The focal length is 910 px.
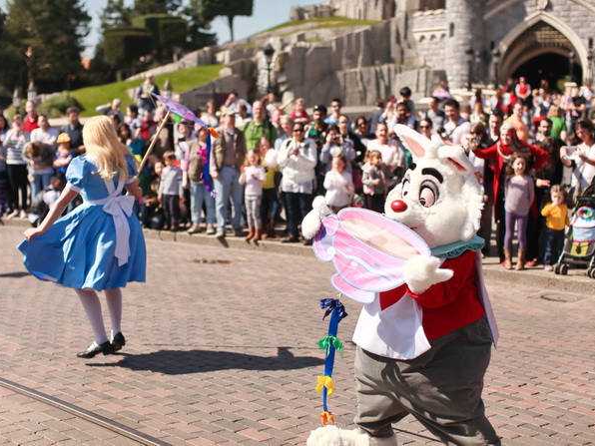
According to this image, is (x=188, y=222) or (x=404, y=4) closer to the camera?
(x=188, y=222)

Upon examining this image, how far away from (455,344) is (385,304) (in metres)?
0.36

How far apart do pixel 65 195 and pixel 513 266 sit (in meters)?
5.89

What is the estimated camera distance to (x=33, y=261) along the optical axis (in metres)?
6.68

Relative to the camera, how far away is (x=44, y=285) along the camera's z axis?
10.1 m

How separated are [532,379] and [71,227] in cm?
348

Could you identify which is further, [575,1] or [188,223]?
[575,1]

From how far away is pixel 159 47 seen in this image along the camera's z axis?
64.1 meters

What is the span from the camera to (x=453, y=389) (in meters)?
3.98

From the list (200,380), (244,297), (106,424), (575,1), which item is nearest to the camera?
(106,424)

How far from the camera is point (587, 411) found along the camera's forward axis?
18.7 feet

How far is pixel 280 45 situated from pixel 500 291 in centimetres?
4406

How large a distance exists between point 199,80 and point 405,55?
532 inches

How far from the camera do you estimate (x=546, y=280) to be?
1010 cm

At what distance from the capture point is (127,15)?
76500mm

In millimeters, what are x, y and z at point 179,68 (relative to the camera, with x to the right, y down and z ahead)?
(-7081, -9262, 54531)

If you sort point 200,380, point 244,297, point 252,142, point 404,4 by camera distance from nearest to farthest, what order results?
point 200,380, point 244,297, point 252,142, point 404,4

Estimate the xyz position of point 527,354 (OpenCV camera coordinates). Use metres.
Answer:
(1.79, 1.03, 7.09)

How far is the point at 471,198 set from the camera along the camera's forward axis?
4.17 m

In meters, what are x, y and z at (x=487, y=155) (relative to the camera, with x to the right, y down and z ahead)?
(2.26, -0.81, 10.82)

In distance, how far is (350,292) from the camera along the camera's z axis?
13.5ft

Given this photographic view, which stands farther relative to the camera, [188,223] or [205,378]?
[188,223]

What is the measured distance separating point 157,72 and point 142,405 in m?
50.2
